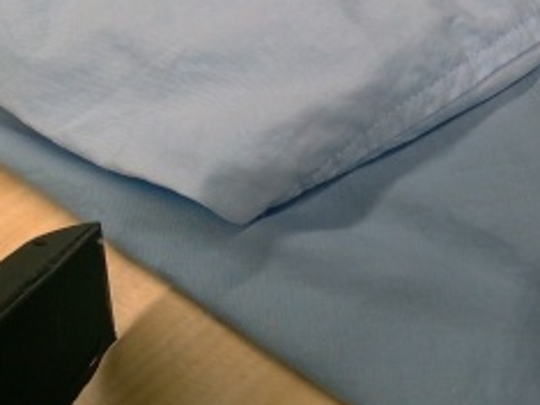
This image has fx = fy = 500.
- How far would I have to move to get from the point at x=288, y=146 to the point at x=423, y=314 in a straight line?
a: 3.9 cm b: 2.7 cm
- a
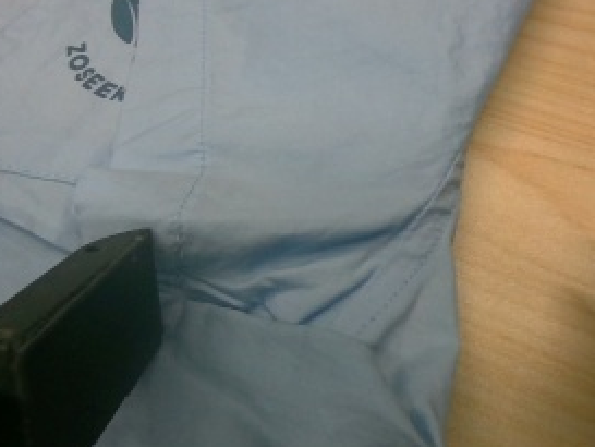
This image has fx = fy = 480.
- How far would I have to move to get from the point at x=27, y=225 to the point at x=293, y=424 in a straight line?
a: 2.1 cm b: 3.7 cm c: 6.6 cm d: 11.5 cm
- c
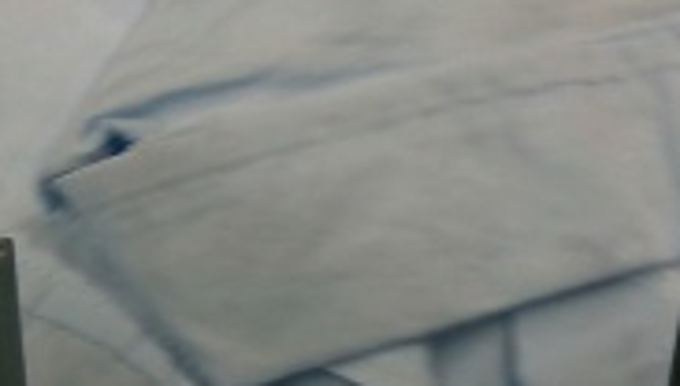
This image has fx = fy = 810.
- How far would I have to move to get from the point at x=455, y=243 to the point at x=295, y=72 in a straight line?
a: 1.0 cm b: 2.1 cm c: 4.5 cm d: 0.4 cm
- c
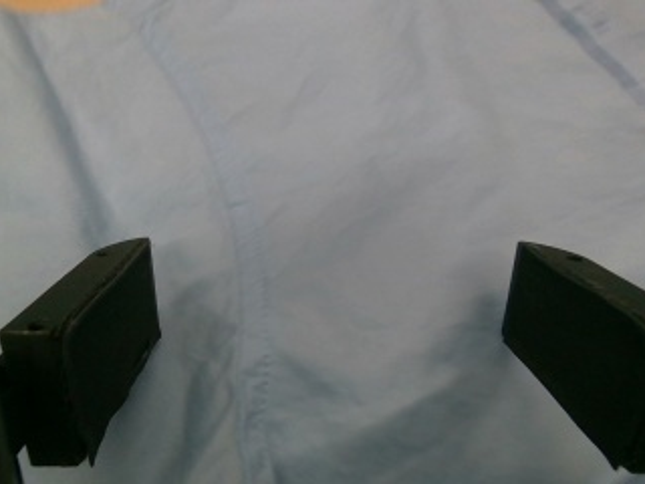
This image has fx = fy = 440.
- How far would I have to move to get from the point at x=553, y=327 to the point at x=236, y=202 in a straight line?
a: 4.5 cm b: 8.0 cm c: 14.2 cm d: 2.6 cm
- b
